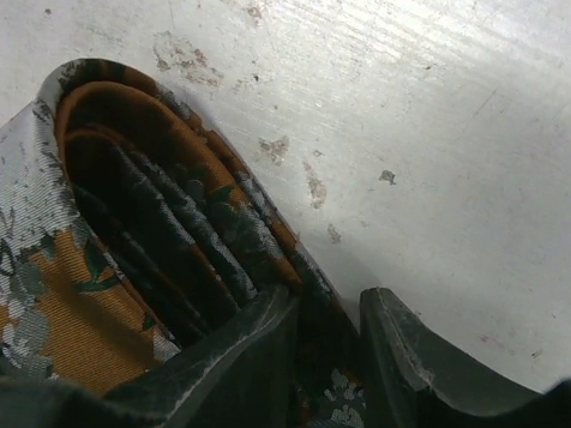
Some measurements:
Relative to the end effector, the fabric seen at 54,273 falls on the left.
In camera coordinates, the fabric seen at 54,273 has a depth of 9.9cm.
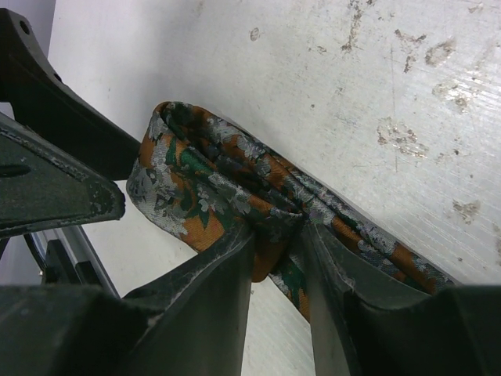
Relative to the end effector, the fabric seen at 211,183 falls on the left.
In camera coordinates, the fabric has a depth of 14.7cm.
